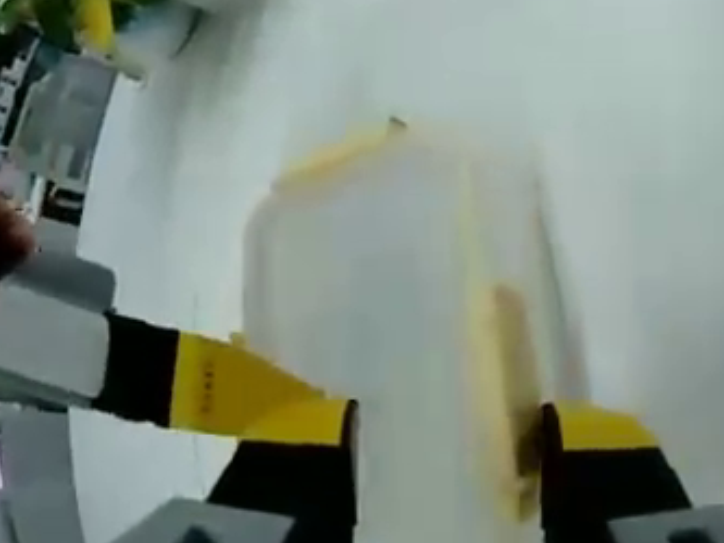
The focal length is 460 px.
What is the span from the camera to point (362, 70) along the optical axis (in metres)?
0.269

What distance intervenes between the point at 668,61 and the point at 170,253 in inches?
17.09

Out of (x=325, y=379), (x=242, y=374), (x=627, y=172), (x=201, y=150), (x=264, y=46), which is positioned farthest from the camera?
(x=201, y=150)

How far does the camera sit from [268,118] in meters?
0.337

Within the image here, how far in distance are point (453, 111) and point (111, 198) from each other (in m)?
0.642

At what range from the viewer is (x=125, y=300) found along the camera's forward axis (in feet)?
1.725

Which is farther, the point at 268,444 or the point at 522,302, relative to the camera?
the point at 522,302

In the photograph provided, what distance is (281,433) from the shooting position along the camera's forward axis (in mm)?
96

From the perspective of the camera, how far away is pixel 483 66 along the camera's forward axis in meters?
0.205

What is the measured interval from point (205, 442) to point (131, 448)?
222 mm

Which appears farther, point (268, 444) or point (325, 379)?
point (325, 379)

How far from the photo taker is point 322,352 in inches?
9.40

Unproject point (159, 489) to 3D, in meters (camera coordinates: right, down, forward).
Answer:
(-0.220, 0.234, 0.412)

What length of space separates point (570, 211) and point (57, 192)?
295.6cm

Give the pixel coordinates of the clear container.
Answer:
[394,370]

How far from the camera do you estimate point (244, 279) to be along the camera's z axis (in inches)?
12.07

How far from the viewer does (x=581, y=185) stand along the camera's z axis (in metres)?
0.164

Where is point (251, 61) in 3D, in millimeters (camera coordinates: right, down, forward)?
(-109, -186, 385)
